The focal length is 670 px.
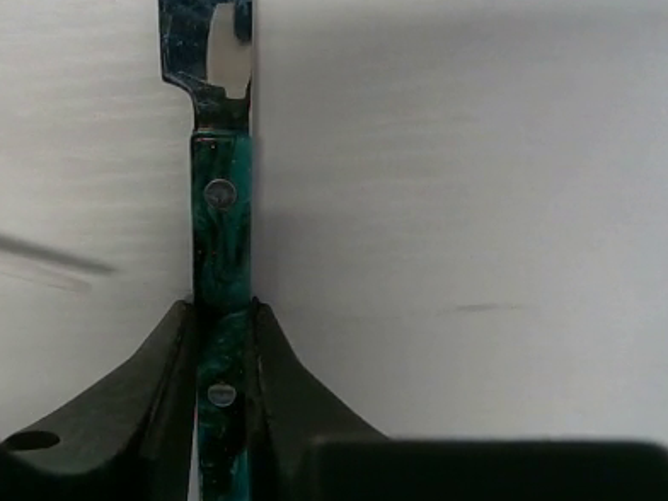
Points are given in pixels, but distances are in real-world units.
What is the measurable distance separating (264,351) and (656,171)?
91 millimetres

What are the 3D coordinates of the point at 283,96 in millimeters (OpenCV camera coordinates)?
(-10, -30, 132)

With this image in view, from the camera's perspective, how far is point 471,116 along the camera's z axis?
13.7 centimetres

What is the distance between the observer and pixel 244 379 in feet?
0.47

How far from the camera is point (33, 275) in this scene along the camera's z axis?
5.50 inches

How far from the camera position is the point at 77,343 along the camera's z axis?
0.482 feet

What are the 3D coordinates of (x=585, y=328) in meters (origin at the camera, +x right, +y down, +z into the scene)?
(0.056, 0.017, 0.158)

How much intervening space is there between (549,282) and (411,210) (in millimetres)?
36

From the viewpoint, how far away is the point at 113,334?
147 millimetres

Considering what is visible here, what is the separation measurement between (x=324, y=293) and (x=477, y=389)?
0.04 m

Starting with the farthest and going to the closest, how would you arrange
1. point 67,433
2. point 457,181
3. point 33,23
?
point 457,181 → point 33,23 → point 67,433

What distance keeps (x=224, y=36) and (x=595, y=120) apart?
76mm

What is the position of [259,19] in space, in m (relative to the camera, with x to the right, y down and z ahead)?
(-0.014, -0.044, 0.126)

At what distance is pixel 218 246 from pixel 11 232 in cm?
4.6

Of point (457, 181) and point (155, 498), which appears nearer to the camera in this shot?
point (155, 498)

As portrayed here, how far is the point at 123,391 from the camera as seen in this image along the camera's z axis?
91mm

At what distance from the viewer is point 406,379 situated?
15.9 centimetres

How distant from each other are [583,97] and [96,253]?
0.344 ft

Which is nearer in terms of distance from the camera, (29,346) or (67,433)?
(67,433)

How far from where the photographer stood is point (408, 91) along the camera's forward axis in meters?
0.13

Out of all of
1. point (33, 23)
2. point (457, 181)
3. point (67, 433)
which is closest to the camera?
point (67, 433)

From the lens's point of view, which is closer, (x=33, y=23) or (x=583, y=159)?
(x=33, y=23)

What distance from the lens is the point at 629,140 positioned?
0.14 m
